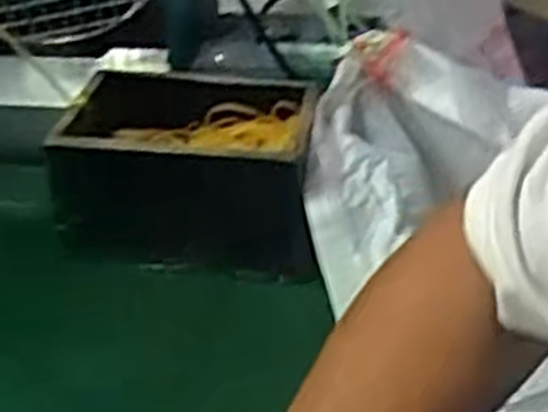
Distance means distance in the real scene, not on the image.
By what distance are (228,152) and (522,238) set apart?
0.308 metres

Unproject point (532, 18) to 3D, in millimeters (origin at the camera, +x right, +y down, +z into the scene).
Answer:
(477, -348, 1919)

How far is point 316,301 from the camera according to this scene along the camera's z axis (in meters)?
0.699

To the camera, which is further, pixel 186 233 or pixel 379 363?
pixel 186 233

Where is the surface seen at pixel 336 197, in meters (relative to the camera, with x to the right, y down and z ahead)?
(0.040, -0.005, 0.652)

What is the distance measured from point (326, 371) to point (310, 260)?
269 mm

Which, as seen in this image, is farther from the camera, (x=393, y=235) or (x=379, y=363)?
(x=393, y=235)

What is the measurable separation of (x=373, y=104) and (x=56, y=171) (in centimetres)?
21.6

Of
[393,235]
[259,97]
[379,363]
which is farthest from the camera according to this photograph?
[259,97]

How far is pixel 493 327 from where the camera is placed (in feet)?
1.346

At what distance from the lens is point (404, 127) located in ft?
2.244

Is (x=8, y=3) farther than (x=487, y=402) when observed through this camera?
Yes

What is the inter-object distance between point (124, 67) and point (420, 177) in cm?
23.1

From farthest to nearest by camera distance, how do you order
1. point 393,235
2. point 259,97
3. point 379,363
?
1. point 259,97
2. point 393,235
3. point 379,363

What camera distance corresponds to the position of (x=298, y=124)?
0.682 m

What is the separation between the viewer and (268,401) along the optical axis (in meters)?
0.764

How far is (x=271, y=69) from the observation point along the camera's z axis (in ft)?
2.378

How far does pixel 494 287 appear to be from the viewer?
0.399 m

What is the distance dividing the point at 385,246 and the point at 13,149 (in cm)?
34.8

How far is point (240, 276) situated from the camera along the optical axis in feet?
2.268

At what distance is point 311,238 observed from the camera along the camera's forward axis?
26.35 inches

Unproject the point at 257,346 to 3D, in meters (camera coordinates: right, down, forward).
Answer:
(-0.012, 0.100, 0.729)

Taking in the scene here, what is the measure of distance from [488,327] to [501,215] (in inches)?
1.84
